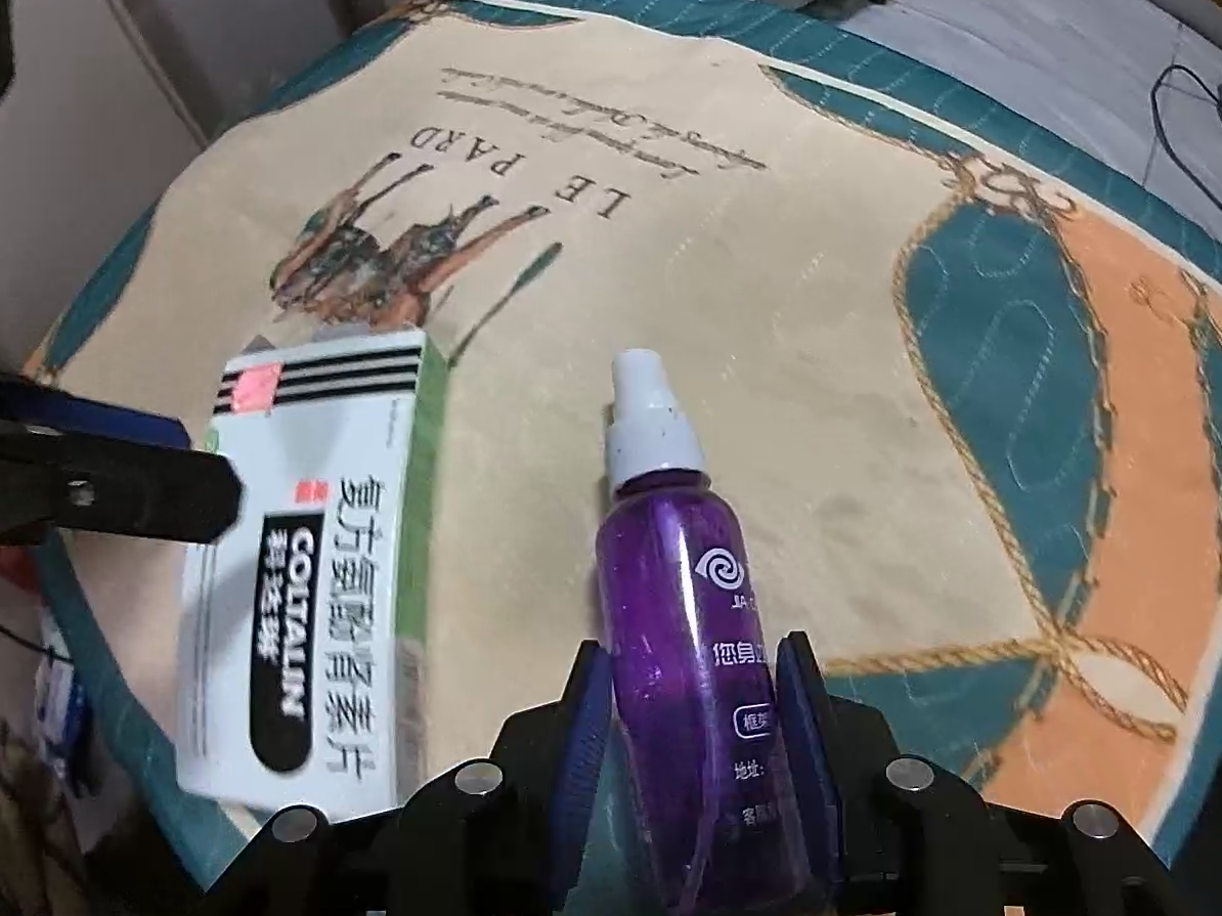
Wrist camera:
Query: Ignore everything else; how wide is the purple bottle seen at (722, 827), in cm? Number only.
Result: 2.9
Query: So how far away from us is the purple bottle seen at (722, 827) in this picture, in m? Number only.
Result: 0.105
